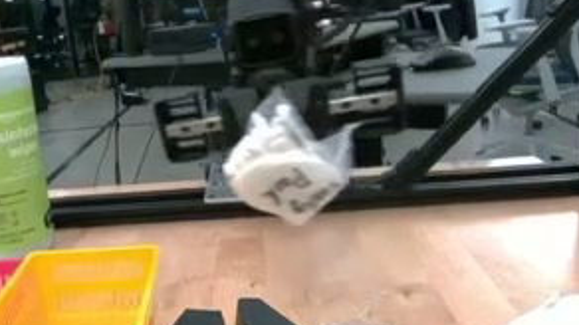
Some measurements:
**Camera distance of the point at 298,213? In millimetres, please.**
That's 445 mm.

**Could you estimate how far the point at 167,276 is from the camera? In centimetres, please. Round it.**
I'd estimate 61 cm.

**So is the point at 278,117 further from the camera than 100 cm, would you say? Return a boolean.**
false

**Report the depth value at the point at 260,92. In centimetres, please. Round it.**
48 cm from the camera.

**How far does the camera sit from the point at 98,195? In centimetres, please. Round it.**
82 cm.

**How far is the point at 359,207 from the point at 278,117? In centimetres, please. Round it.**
My estimate is 35 cm.

